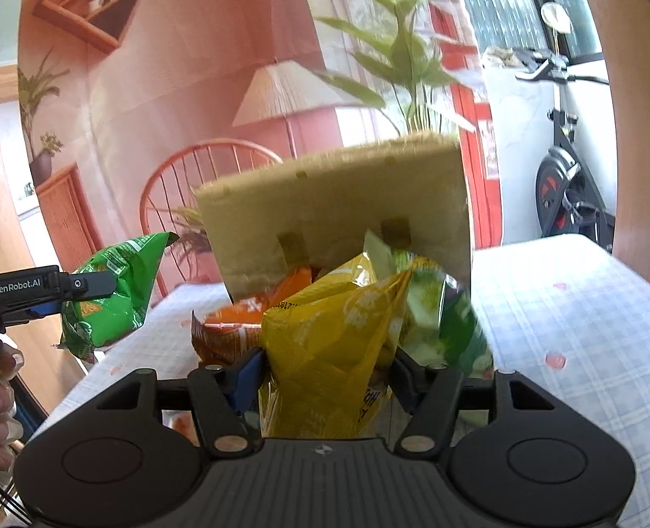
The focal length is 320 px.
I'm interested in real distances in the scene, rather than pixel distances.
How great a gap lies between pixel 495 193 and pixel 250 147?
0.606 m

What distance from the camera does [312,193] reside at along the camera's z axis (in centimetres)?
31.2

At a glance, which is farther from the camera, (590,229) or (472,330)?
(590,229)

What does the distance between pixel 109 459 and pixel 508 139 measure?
71.45 inches

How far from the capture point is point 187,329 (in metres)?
0.513

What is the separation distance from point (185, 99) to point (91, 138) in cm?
27.4

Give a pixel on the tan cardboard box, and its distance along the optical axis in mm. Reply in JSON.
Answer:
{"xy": [335, 213], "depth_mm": 316}

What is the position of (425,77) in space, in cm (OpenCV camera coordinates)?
(22.8, -42.7, 61.0)

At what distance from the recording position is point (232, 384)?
0.294 feet

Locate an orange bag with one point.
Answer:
(237, 319)

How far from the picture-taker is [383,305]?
10.7 centimetres

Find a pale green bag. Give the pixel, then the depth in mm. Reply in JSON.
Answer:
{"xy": [437, 323], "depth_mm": 181}

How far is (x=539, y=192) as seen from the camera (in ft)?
4.332

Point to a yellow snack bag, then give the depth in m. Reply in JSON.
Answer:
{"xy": [326, 345], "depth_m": 0.109}

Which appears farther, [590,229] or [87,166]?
[590,229]

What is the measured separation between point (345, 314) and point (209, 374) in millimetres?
50

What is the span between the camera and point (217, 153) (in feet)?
2.129

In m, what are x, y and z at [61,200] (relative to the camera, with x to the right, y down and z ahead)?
(-0.707, -0.179, 0.624)

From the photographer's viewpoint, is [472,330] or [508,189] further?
[508,189]

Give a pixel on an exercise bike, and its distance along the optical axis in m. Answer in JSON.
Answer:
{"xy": [569, 179], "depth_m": 0.968}

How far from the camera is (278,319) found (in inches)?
4.69

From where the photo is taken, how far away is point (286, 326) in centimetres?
11.6
